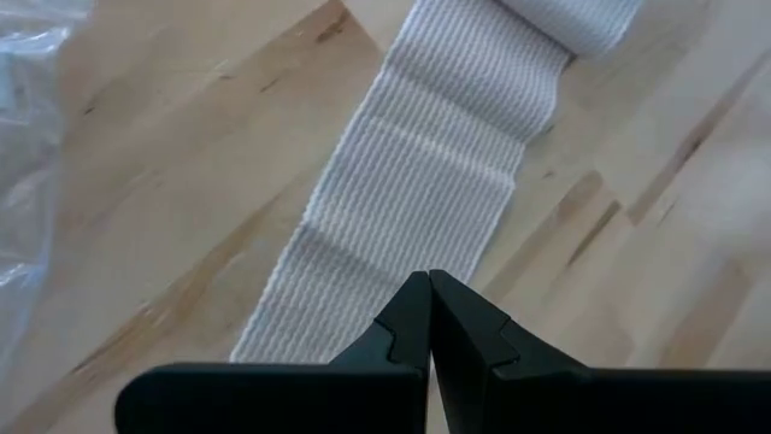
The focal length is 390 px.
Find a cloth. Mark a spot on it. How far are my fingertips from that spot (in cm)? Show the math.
Where the fingertips would meet: pixel (424, 288), depth ≈ 11.0 cm
Cloth: pixel (411, 198), depth ≈ 15.9 cm
Ahead = object depth − fingertip depth = 15.9 − 11.0 = 4.9 cm
Right of the fingertips ≈ -0.1 cm
Down from the fingertips ≈ -2.8 cm
Straight-line distance = √(ahead² + right² + down²) = √(4.9² + (-0.1)² + (-2.8)²) = 5.6 cm
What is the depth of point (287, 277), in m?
0.141
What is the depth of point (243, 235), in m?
0.137
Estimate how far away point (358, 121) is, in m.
0.153
